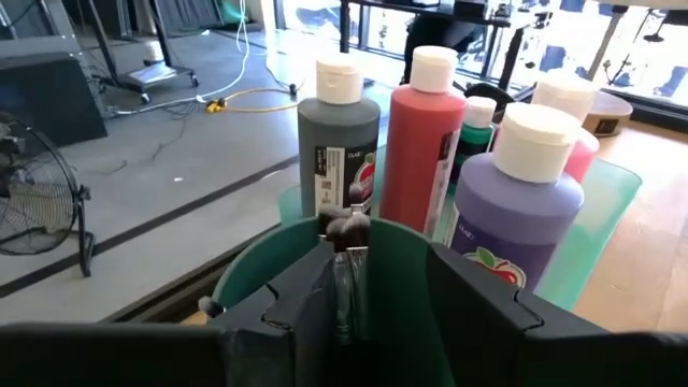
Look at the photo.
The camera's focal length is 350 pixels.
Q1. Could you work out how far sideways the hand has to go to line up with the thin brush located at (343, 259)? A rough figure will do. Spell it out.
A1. One centimetre left.

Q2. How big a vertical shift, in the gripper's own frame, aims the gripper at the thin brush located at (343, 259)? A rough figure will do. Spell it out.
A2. One centimetre down.

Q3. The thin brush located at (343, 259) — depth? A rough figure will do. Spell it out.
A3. Thirteen centimetres.

